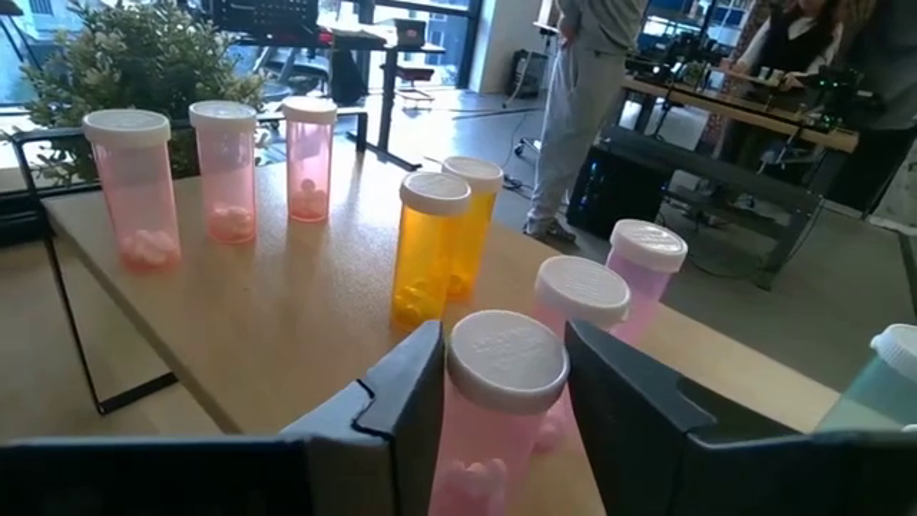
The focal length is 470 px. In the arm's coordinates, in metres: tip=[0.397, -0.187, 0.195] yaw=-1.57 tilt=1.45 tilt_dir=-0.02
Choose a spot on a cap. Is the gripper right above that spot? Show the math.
Cap: at (505, 357)
Spot straight below the gripper: (471, 493)
Gap right in the picture ≈ -0.003 m
Gap up in the picture ≈ -0.012 m (measured parallel to the ground, though from here the point appears above the landing spot)
Picture right, in the arm's axes = (cos(yaw), sin(yaw)) = (cos(-1.57), sin(-1.57)) = (0.001, -1.000)
Picture up, in the arm's axes = (-sin(yaw), cos(yaw)) = (1.000, 0.001)
Move = gap right × picture right + gap up × picture up = -0.003 × (0.001, -1.000) + (-0.012) × (1.000, 0.001) = (-0.012, 0.003) m
Target = tip + move = (0.397, -0.187) + (-0.012, 0.003) = (0.385, -0.184) m
Length of the move = √((-0.012)² + 0.003²) = 0.012 m
Lined up (within 0.02 m)? 0.012 < 0.02, so yes
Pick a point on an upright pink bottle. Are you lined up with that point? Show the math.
Upright pink bottle: at (500, 416)
Spot straight below the gripper: (471, 493)
Gap right in the picture ≈ -0.002 m
Gap up in the picture ≈ -0.019 m (measured parallel to the ground, though from here the point appears above the landing spot)
Picture right, in the arm's axes = (cos(yaw), sin(yaw)) = (cos(-1.57), sin(-1.57)) = (0.001, -1.000)
Picture up, in the arm's axes = (-sin(yaw), cos(yaw)) = (1.000, 0.001)
Move = gap right × picture right + gap up × picture up = -0.002 × (0.001, -1.000) + (-0.019) × (1.000, 0.001) = (-0.019, 0.002) m
Target = tip + move = (0.397, -0.187) + (-0.019, 0.002) = (0.378, -0.185) m
Length of the move = √((-0.019)² + 0.002²) = 0.019 m
Lined up (within 0.02 m)? 0.019 < 0.02, so yes
